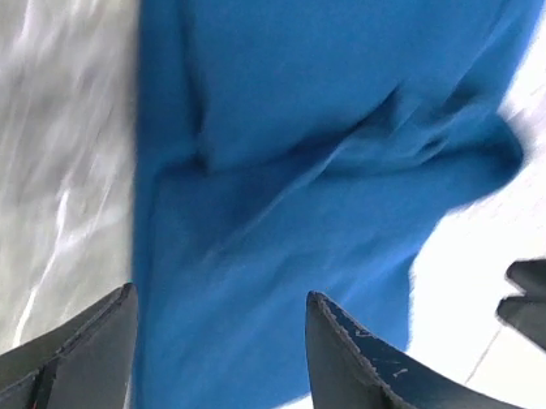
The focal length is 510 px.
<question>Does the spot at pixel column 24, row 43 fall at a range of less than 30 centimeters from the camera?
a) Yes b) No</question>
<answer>a)</answer>
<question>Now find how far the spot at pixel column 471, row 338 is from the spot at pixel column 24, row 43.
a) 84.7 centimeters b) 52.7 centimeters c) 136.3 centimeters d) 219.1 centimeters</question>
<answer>b)</answer>
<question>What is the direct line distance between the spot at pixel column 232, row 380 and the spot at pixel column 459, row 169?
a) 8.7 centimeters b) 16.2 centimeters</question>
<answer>b)</answer>
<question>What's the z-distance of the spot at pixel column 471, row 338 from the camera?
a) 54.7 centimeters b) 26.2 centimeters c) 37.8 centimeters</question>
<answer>a)</answer>
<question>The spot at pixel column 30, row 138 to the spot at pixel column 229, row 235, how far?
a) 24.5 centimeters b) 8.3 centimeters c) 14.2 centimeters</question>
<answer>b)</answer>
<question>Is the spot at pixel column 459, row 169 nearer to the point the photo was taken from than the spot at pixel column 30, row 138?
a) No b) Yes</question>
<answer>a)</answer>
